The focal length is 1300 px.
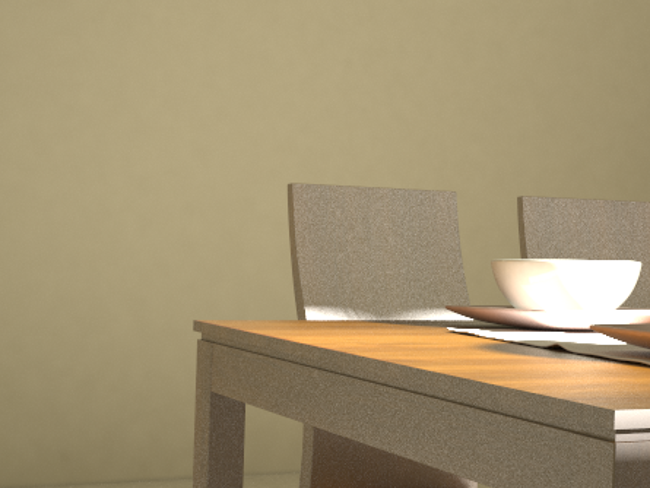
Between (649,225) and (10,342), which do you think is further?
(10,342)

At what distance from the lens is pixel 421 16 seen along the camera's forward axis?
5.19m

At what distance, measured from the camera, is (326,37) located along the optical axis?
501 cm

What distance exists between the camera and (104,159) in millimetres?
4618

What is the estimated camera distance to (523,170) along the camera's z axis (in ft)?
17.8

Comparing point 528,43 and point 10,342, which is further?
point 528,43

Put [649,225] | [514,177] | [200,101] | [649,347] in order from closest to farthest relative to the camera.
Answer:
[649,347], [649,225], [200,101], [514,177]

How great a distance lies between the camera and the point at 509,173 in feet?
17.7

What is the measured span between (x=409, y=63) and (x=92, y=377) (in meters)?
1.76

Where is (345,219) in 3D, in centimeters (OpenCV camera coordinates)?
(4, -4, 232)

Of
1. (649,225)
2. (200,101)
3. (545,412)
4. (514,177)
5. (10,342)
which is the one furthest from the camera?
(514,177)

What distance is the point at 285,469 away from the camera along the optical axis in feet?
16.3

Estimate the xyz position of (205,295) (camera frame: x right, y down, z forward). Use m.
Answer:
(-0.45, 0.19, 4.80)

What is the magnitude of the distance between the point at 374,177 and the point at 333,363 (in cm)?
357

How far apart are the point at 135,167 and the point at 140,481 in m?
1.15

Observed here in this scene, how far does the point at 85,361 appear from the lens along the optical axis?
461 centimetres

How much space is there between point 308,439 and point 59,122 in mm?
2620

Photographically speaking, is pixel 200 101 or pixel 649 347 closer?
pixel 649 347

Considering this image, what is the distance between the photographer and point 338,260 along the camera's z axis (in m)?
2.30

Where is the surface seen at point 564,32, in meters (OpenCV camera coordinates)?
(1.01, -0.89, 5.51)

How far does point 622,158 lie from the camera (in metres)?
5.66

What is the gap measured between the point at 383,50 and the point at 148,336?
1465mm

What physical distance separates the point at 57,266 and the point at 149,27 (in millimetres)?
930
